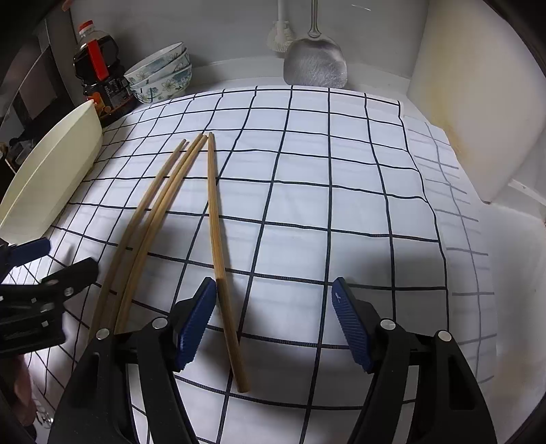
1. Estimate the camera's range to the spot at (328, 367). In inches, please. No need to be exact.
4 inches.
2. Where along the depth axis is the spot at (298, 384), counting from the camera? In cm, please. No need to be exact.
10 centimetres.
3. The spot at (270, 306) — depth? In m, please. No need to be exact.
0.12 metres.
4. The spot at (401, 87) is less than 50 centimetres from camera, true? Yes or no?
Yes.
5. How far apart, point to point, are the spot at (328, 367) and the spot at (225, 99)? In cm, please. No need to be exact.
30 centimetres.
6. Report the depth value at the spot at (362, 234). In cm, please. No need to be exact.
14 centimetres.
